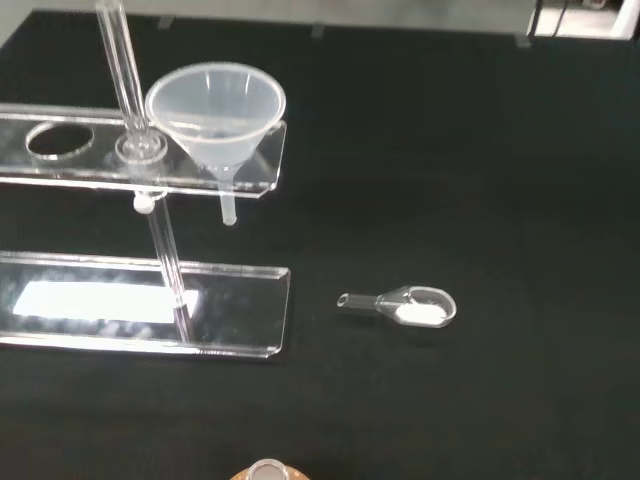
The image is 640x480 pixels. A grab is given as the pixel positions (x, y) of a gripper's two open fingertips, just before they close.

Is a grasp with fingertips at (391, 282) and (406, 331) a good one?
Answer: Yes

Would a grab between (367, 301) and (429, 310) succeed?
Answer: No

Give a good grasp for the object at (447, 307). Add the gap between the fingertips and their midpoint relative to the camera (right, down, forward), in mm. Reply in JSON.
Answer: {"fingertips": [[414, 280], [415, 332]], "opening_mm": 61, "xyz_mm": [84, 59, 559]}

